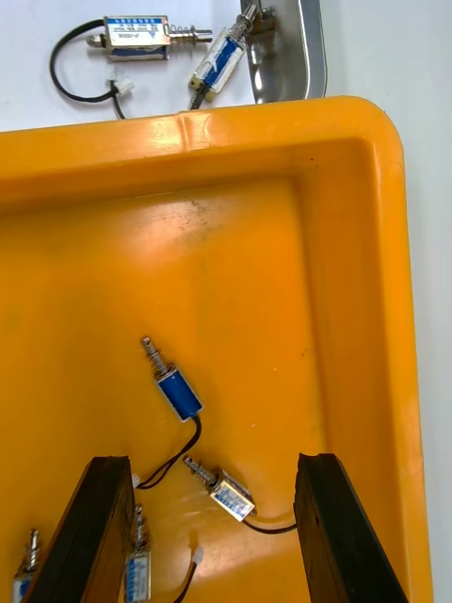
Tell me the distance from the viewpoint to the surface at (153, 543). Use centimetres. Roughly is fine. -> The z-distance from the camera to the surface at (153, 543) is 23 cm.
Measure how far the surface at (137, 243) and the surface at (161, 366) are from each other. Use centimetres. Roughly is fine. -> Measured point to point, the surface at (137, 243) and the surface at (161, 366) are 7 cm apart.
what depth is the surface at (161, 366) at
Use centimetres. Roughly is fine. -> The surface at (161, 366) appears at a camera distance of 21 cm.
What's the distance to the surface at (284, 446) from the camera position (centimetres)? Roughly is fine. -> The z-distance from the camera to the surface at (284, 446) is 24 cm.
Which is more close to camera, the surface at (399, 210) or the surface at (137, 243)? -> The surface at (399, 210) and the surface at (137, 243) differ in depth, and the closer of them is the surface at (399, 210).
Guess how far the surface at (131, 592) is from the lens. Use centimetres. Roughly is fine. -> The distance between the camera and the surface at (131, 592) comes out to 21 cm.
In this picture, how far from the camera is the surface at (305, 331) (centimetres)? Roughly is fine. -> From the viewpoint of this photo, the surface at (305, 331) is 23 cm away.
